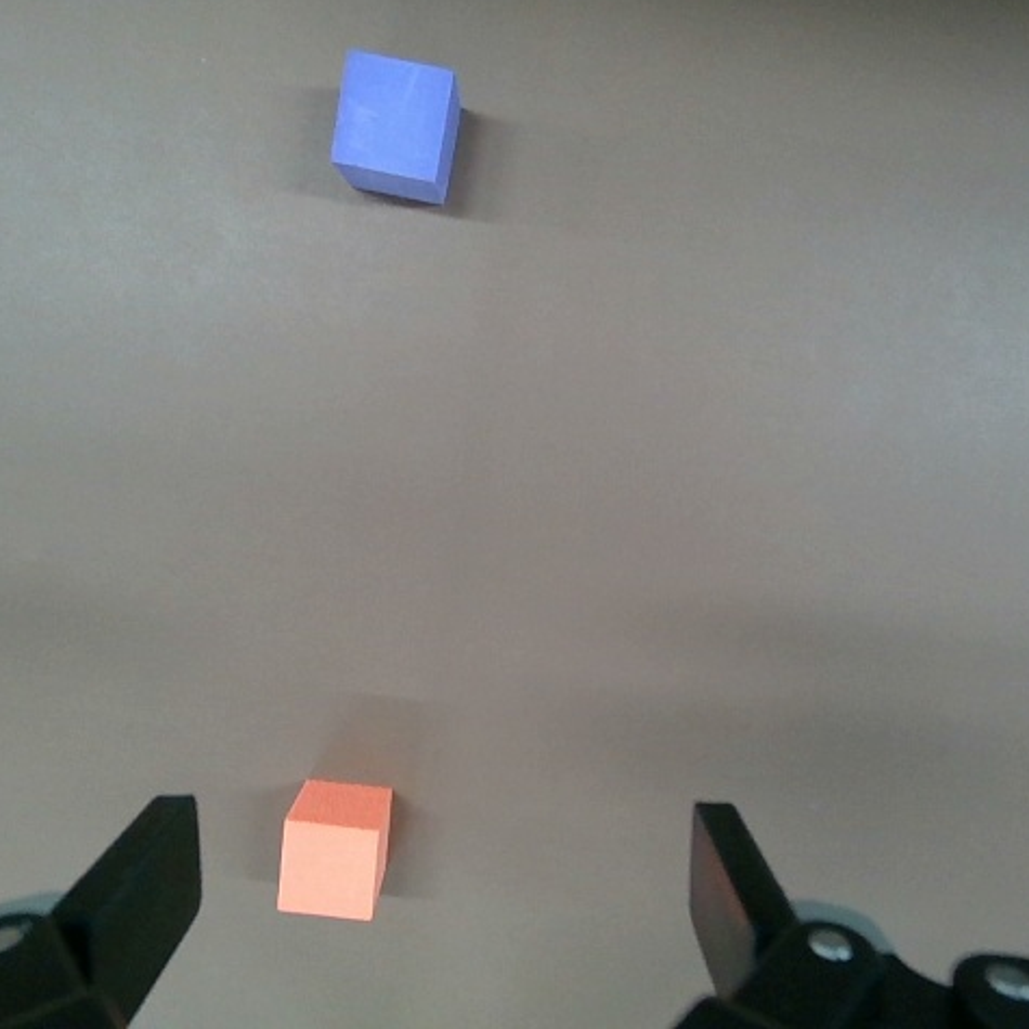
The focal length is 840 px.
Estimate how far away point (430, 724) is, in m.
0.571
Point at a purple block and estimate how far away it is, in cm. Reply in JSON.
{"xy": [397, 124], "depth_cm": 45.9}
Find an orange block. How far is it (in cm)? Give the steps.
Pixel: (339, 848)
Edges: (327, 917), (342, 782)
Span in pixels = √((342 − 327)² + (917 − 782)²) = 136 px
Actual span ≈ 8.5 cm
Distance from the camera = focal length × actual span / span in pixels = 840 × 8.5 / 136 = 52.5 cm
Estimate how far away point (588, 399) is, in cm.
53.7
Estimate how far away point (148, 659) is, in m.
0.564
